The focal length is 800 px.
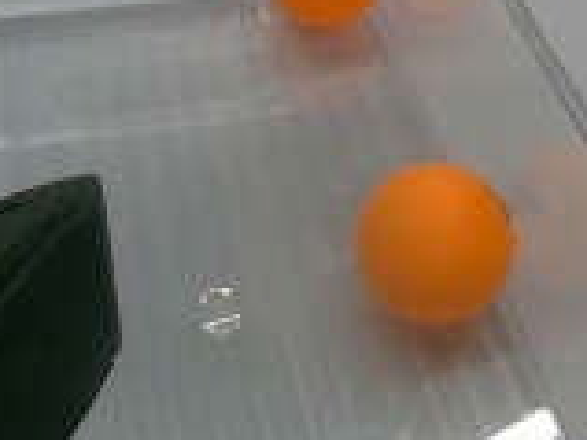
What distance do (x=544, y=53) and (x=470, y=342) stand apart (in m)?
0.084

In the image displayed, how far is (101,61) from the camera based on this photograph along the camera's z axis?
0.266 metres

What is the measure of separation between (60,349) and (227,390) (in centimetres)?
12.8

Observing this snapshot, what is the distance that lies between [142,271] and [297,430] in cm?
6.0

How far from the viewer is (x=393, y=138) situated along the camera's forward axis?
0.253 meters

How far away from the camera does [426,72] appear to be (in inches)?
10.67

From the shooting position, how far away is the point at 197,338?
0.706 feet

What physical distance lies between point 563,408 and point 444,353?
0.034 meters

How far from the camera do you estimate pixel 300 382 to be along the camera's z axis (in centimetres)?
20.9

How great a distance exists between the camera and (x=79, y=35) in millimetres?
273

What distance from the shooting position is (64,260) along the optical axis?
0.083m

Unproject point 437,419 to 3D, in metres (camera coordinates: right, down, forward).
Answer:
(0.037, 0.050, 0.204)

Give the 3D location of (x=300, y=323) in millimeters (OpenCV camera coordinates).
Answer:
(3, 27, 218)

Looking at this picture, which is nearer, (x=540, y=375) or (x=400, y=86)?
(x=540, y=375)

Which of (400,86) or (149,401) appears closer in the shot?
(149,401)

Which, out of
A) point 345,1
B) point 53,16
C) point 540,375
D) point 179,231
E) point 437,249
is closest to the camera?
point 437,249

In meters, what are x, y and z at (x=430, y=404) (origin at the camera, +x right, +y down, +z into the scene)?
(0.035, 0.047, 0.206)

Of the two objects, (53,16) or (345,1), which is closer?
(345,1)

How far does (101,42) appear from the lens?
0.271 meters

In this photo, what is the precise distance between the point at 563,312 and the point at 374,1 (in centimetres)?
11.8

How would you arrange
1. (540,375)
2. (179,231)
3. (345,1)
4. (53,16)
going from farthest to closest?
(53,16), (345,1), (179,231), (540,375)

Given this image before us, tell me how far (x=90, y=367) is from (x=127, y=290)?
0.134m

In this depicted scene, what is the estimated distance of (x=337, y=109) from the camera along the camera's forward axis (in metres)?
0.259
